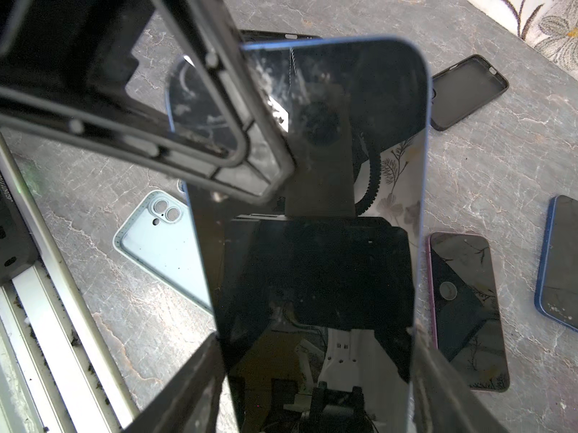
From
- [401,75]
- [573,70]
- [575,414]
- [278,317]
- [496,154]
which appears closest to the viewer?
[401,75]

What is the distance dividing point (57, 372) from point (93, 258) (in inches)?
3.91

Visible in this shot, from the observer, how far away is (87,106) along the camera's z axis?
0.062 m

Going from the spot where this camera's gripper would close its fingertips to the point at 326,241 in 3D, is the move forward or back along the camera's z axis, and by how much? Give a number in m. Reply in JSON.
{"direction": "back", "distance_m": 0.017}

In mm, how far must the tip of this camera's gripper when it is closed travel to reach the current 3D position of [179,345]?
212

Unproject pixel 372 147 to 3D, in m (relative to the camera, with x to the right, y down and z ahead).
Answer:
(0.025, -0.019, 0.070)

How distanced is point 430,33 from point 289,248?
1.570 feet

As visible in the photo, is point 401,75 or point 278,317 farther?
point 278,317

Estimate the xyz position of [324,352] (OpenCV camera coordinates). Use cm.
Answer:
(1.3, 4.6, 8.9)

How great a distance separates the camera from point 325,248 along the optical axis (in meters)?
0.079

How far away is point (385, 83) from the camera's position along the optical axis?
0.065 m

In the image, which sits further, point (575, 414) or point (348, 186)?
point (575, 414)

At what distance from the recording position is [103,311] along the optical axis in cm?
27.3

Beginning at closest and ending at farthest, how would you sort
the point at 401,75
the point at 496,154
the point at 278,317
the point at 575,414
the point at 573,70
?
the point at 401,75 → the point at 278,317 → the point at 575,414 → the point at 496,154 → the point at 573,70

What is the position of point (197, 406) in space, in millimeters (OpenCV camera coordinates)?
(-29, 58, 86)

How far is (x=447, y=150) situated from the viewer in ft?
1.013

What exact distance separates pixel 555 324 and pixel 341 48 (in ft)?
1.186

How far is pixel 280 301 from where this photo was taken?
0.086m

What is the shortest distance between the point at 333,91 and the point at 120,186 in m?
0.326

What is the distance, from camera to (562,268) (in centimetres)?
24.9

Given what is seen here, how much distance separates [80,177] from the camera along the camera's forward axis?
321 mm

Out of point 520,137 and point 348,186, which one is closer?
point 348,186

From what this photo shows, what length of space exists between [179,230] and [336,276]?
25.4 cm

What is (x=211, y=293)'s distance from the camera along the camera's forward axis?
0.090m

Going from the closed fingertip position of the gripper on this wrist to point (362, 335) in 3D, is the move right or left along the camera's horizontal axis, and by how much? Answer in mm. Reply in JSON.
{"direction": "right", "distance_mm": 17}

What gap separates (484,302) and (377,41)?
290 mm

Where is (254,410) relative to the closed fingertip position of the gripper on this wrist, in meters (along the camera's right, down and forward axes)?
(-0.022, 0.023, 0.004)
